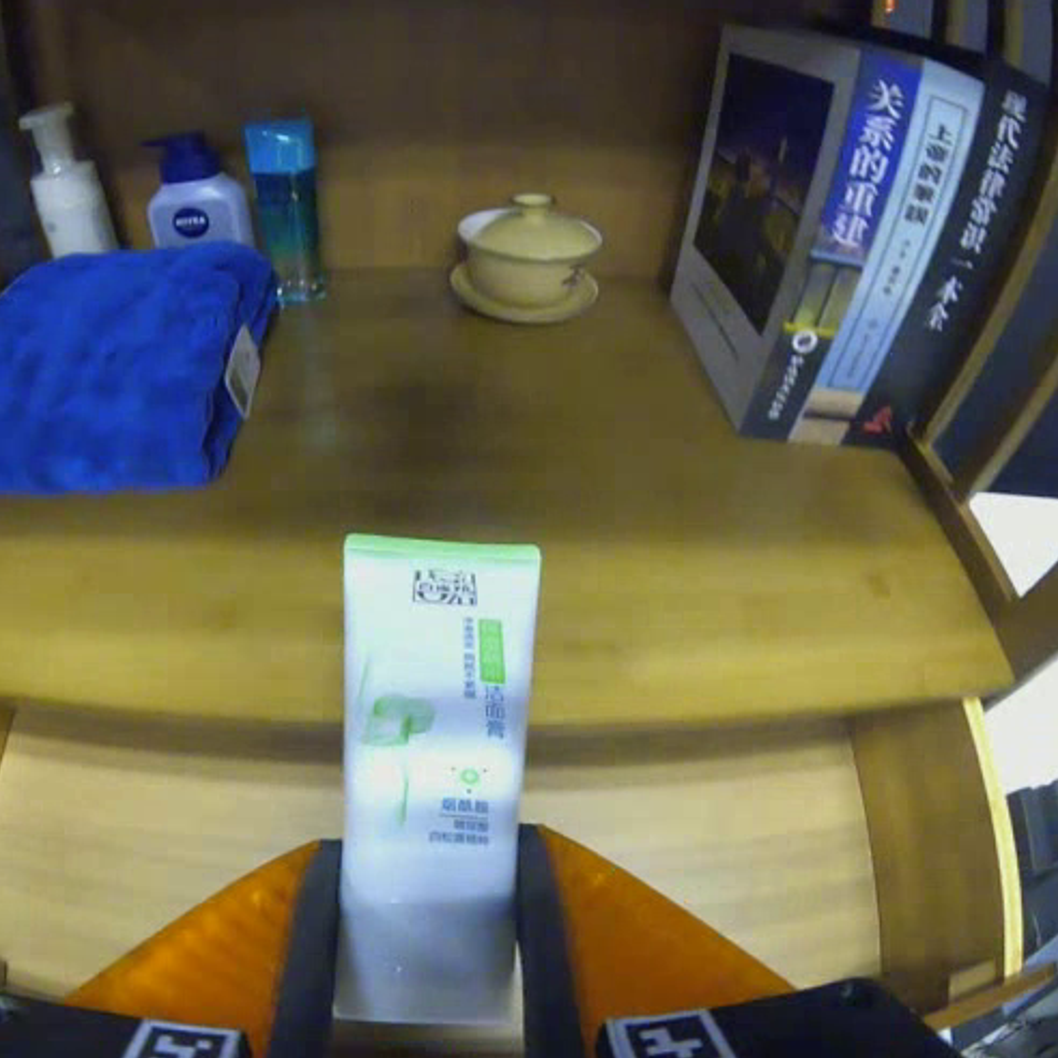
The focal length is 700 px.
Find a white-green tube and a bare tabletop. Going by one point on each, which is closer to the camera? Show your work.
White-green tube: pixel (441, 736), depth ≈ 13.0 cm
Bare tabletop: pixel (667, 478), depth ≈ 34.2 cm
Comparison: 13.0 < 34.2
Closer: white-green tube
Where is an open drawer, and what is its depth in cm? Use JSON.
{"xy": [108, 844], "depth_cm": 34.0}
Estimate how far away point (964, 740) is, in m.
0.264
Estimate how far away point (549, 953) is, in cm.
9.0
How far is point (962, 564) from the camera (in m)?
0.299
